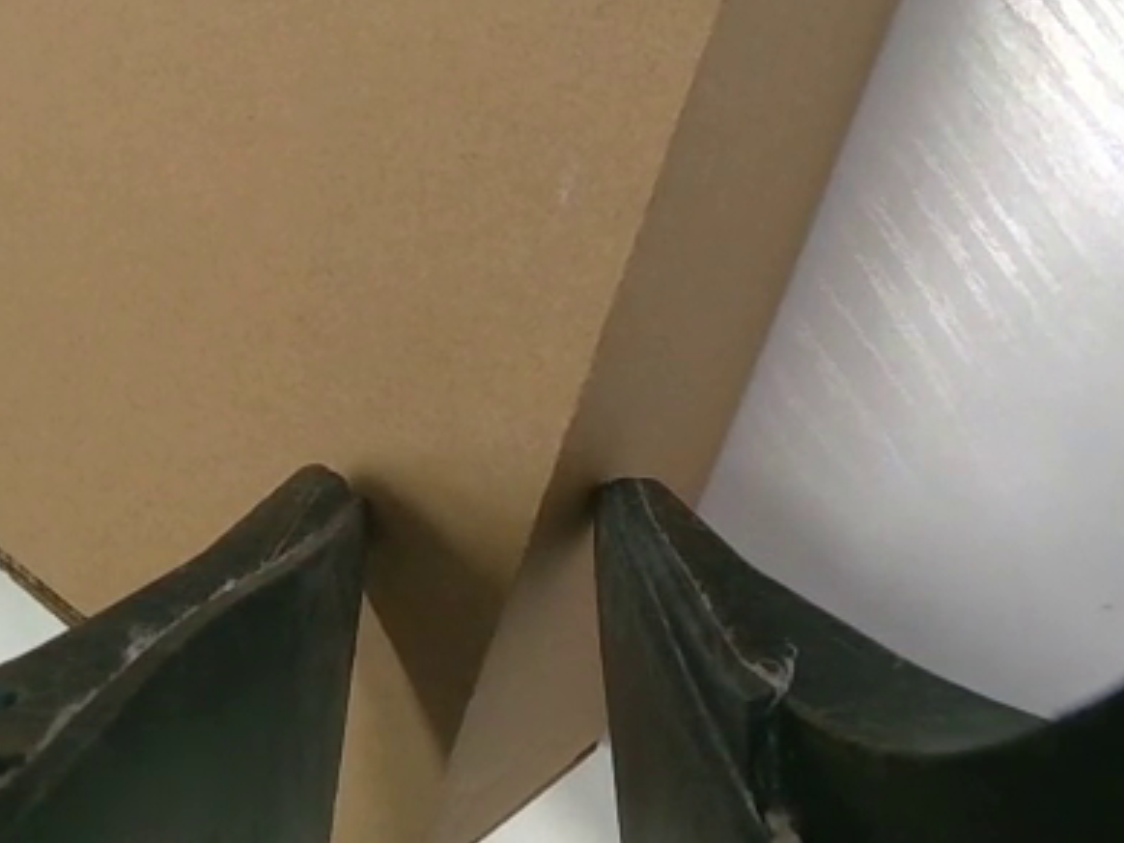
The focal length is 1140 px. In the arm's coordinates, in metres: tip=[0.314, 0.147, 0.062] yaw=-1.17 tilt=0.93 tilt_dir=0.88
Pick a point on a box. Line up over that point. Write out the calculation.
Box: pixel (276, 42)
Where the gripper would land: (480, 492)
Offset right in the image ≈ -0.028 m
Offset up in the image ≈ 0.060 m
Image right, in the arm's axes = (cos(yaw), sin(yaw)) = (cos(-1.17), sin(-1.17)) = (0.390, -0.921)
Image up, in the arm's axes = (-sin(yaw), cos(yaw)) = (0.921, 0.390)
Move = offset right × image right + offset up × image up = -0.028 × (0.390, -0.921) + 0.060 × (0.921, 0.390) = (0.044, 0.049) m
New position = tip + move = (0.314, 0.147) + (0.044, 0.049) = (0.358, 0.196) m
Length of the move = √(0.044² + 0.049²) = 0.066 m
Lined up before the move (within 0.02 m)? 0.066 ≥ 0.02, so no
